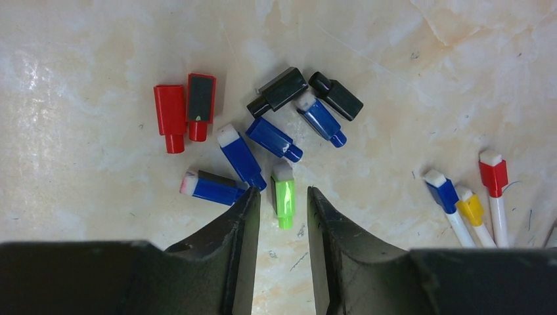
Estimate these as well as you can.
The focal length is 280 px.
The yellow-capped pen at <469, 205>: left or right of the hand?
Right.

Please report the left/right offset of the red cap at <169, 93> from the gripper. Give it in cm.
5.4 centimeters to the left.

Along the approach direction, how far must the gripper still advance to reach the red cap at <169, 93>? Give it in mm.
~28 millimeters.

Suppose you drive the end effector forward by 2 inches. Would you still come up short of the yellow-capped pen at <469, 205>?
No.

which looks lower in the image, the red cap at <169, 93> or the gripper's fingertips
The gripper's fingertips.

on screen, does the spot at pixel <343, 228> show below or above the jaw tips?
Below.

